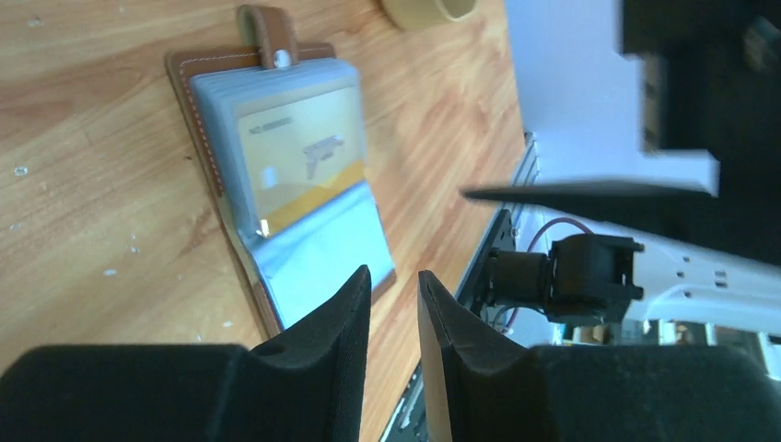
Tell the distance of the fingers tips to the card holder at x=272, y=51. about 11.9 centimeters
